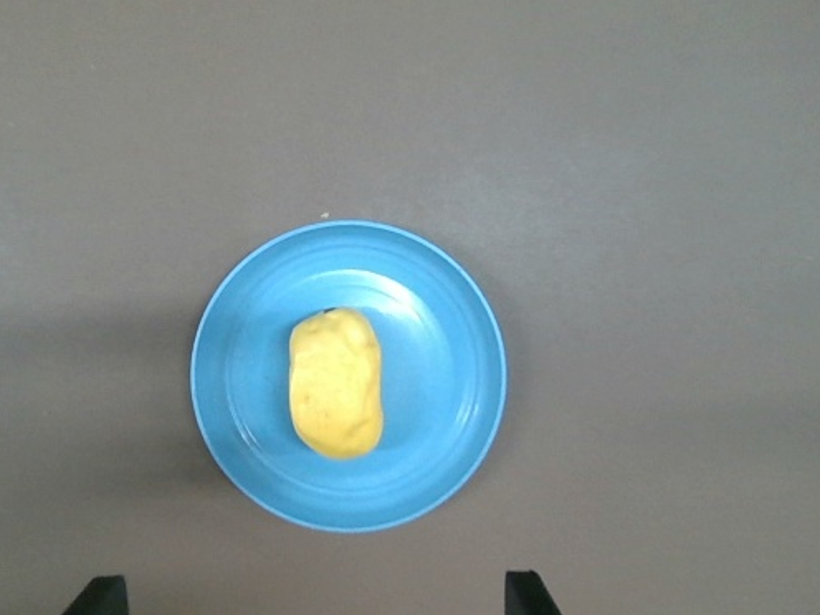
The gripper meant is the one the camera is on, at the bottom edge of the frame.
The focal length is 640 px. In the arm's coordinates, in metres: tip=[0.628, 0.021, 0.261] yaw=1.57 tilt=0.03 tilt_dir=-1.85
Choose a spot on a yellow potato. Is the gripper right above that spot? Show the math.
Yellow potato: at (334, 351)
Spot straight below the gripper: (348, 419)
Gap right in the picture ~ -0.007 m
Gap up in the picture ~ 0.039 m
Picture right, in the arm's axes = (cos(yaw), sin(yaw)) = (cos(1.57), sin(1.57)) = (0.001, 1.000)
Picture up, in the arm's axes = (-sin(yaw), cos(yaw)) = (-1.000, 0.001)
Move = gap right * picture right + gap up * picture up = -0.007 * (0.001, 1.000) + 0.039 * (-1.000, 0.001) = (-0.039, -0.007) m
Goal = tip + move = (0.628, 0.021) + (-0.039, -0.007) = (0.589, 0.014) m
Distance to move = sqrt((-0.039)**2 + (-0.007)**2) = 0.040 m
Lined up (within 0.02 m)? 0.040 >= 0.02, so no
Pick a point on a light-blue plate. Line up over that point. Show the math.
Light-blue plate: at (438, 333)
Spot straight below the gripper: (348, 419)
Gap right in the picture ~ 0.057 m
Gap up in the picture ~ 0.045 m
Picture right, in the arm's axes = (cos(yaw), sin(yaw)) = (cos(1.57), sin(1.57)) = (0.001, 1.000)
Picture up, in the arm's axes = (-sin(yaw), cos(yaw)) = (-1.000, 0.001)
Move = gap right * picture right + gap up * picture up = 0.057 * (0.001, 1.000) + 0.045 * (-1.000, 0.001) = (-0.045, 0.057) m
Goal = tip + move = (0.628, 0.021) + (-0.045, 0.057) = (0.583, 0.078) m
Distance to move = sqrt((-0.045)**2 + 0.057**2) = 0.073 m
Lined up to begin with (within 0.02 m)? 0.073 >= 0.02, so no
